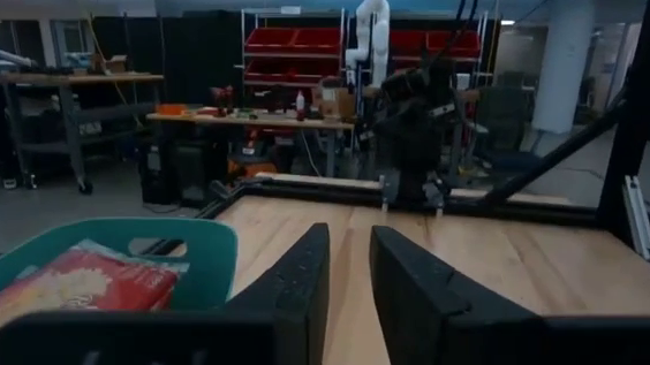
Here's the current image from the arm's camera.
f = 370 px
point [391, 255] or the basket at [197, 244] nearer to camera Point [391, 255].
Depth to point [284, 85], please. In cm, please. 364.0 centimetres.
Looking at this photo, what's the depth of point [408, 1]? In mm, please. 4877 millimetres.
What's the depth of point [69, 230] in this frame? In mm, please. 361 millimetres.
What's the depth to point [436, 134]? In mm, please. 606 millimetres.
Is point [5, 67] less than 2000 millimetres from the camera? No.
